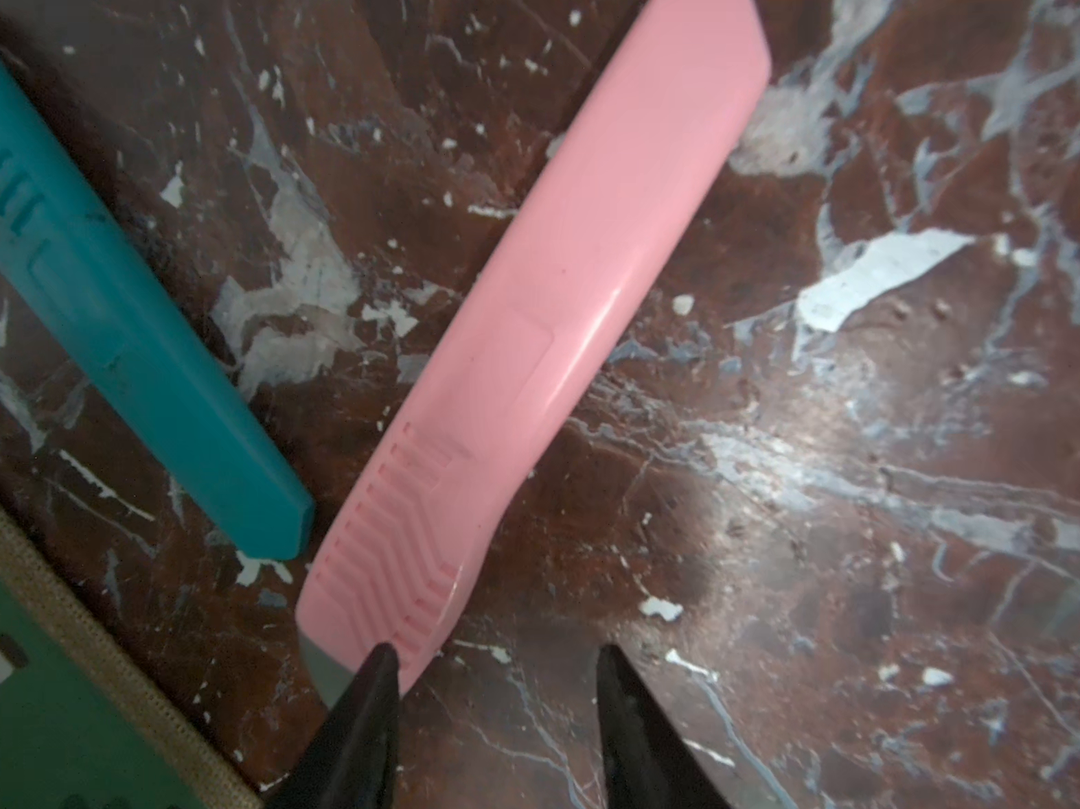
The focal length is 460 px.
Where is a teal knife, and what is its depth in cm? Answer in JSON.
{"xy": [62, 286], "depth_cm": 10.1}
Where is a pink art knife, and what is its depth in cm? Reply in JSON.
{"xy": [533, 344], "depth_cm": 8.6}
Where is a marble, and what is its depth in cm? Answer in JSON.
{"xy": [845, 499], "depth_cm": 9.2}
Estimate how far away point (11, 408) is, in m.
0.128
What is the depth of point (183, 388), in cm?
10.4
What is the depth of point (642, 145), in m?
0.078
